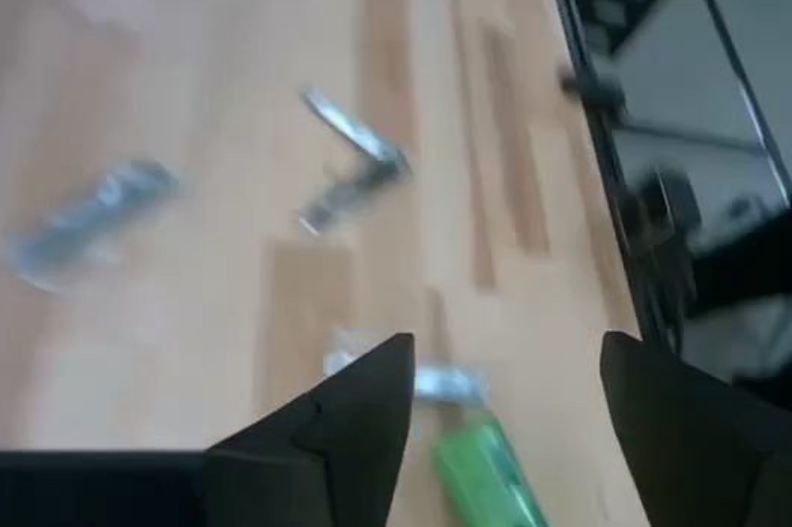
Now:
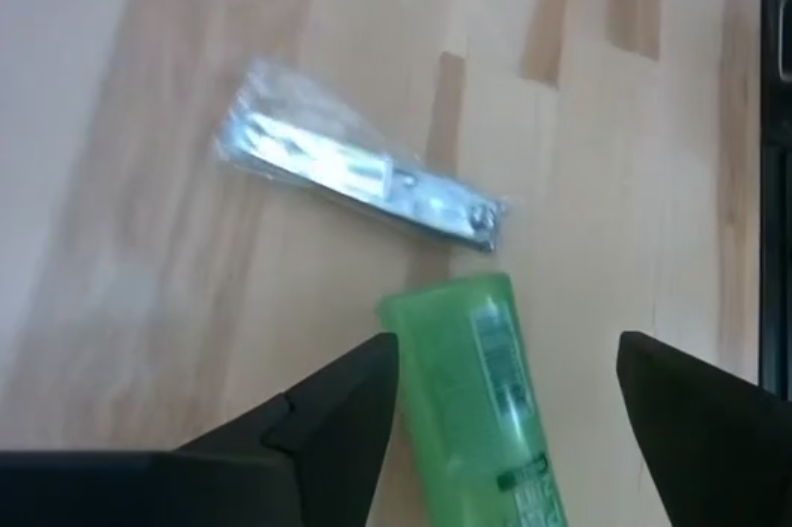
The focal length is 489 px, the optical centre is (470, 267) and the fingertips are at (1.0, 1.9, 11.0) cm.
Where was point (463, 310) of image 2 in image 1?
[476, 442]
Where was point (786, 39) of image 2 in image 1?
[624, 223]
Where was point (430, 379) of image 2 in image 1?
[468, 485]
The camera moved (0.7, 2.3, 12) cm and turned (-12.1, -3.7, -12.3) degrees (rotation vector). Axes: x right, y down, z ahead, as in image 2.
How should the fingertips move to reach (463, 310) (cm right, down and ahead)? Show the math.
In image 1: (476, 442)
Lens distortion: small
Without the rotation = (476, 442) rotated by (12.1, 3.7, 12.3) degrees = (482, 334)
Parallax in y = 334 - 310 = 24 px
Pixels from centre = 334 - 267 = 67 px
Depth = (focal length * move down - pixels from centre * move ahead) / parallax = (489 * 2.3 - 67 * 12) / 24 = (1124.7 - 804) / 24 = 320.7 / 24 = 13.4 cm
Right of the camera = (x - centre x) * depth / focal length = (463 - 470) * 13.4 / 489 = -0.2 cm
Down from the camera = (y - centre y) * depth / focal length = (310 - 267) * 13.4 / 489 = 1.2 cm
From the fingertips = (right, down, depth) - fingertips = (-0.2, 1.2, 13.4) - (1.0, 1.9, 11.0) = (-1.2, -0.7, 2.4) cm
Would closing now pinch that exact spot? no
